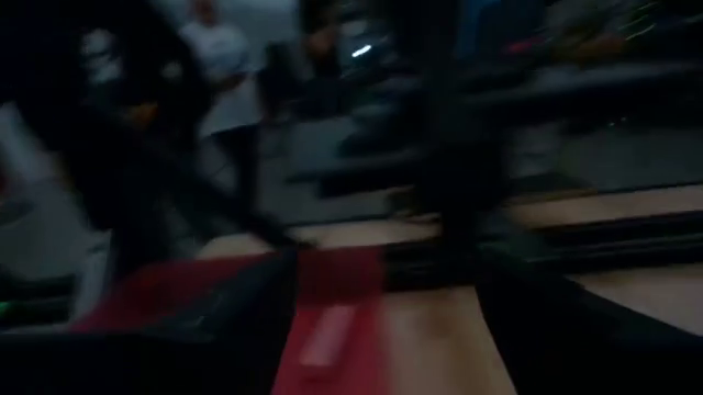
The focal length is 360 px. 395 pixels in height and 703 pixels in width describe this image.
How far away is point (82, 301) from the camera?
0.333 meters

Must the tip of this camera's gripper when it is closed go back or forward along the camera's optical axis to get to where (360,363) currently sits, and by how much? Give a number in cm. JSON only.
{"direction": "forward", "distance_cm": 18.3}

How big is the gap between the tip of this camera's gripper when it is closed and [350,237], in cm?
39.6

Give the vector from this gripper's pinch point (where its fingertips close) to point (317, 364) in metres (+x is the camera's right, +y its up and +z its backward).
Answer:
(-0.039, -0.112, -0.171)

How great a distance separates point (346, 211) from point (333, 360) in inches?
13.05

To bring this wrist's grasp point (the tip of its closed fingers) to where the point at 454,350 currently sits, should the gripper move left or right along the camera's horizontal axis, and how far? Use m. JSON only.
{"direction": "right", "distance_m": 0.073}

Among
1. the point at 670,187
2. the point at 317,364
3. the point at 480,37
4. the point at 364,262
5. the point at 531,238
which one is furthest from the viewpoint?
the point at 480,37

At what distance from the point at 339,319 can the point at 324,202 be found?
34.5 centimetres

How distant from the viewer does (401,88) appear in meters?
0.718

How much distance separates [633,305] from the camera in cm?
31.3

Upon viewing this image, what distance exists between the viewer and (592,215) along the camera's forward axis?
0.461 meters

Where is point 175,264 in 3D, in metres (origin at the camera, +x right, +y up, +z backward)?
(-0.186, -0.068, -0.369)

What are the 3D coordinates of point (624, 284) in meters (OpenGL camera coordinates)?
(0.260, -0.082, -0.338)

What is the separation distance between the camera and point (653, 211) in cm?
44.6

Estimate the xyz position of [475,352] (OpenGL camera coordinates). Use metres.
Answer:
(0.099, -0.125, -0.290)

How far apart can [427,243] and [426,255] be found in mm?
18

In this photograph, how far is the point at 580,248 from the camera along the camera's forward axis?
0.387 m

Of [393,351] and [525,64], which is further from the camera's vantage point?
[525,64]

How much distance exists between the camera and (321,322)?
0.325 m

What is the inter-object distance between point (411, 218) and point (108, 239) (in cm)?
37.9

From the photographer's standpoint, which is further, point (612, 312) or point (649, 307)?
point (649, 307)

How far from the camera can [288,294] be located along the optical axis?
93 millimetres

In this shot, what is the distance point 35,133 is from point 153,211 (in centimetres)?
12.0

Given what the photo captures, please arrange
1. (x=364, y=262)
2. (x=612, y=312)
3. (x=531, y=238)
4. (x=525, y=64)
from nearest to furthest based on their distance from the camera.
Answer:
1. (x=612, y=312)
2. (x=364, y=262)
3. (x=531, y=238)
4. (x=525, y=64)

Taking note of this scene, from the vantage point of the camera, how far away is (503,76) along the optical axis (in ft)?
2.231

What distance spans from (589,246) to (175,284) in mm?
447

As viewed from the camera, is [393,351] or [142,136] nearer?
[393,351]
